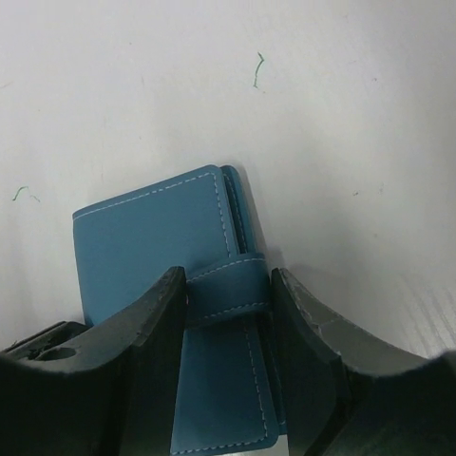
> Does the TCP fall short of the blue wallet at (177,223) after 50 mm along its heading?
Nope
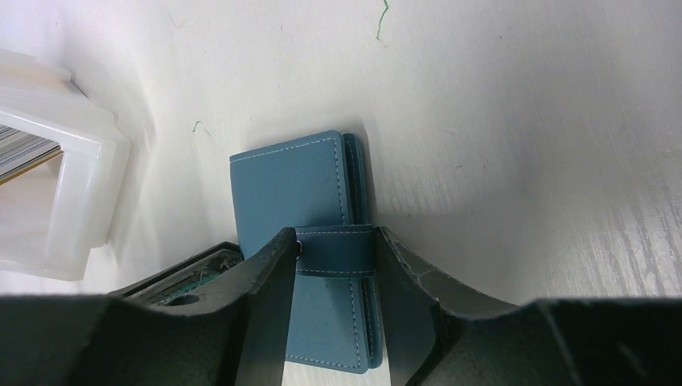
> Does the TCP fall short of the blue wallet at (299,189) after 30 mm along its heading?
Nope
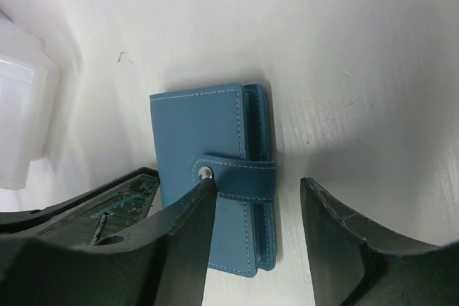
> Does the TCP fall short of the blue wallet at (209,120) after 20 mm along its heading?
Yep
